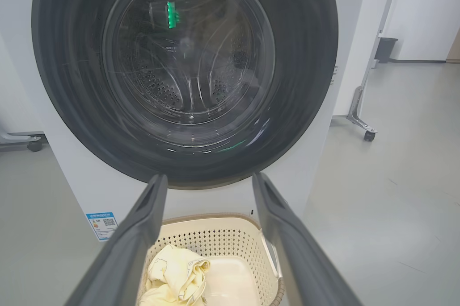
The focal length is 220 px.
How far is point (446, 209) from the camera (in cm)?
70.3
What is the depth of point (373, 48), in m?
1.012
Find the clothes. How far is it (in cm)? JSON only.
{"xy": [176, 270], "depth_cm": 45.4}
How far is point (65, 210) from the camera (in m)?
0.762
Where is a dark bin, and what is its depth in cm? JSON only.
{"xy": [386, 50], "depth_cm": 264.5}
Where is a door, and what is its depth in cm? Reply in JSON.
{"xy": [208, 178], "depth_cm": 47.5}
